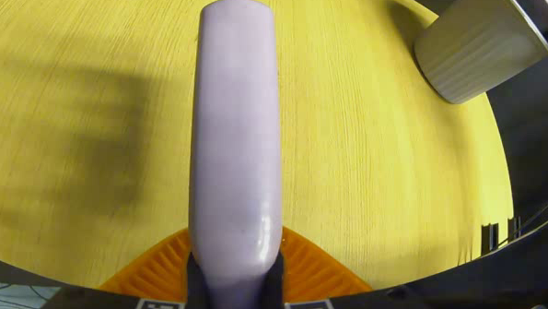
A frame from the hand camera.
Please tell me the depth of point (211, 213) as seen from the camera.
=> 109 mm
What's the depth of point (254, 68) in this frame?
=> 121 mm
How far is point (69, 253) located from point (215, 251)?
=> 184 mm
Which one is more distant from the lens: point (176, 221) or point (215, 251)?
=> point (176, 221)
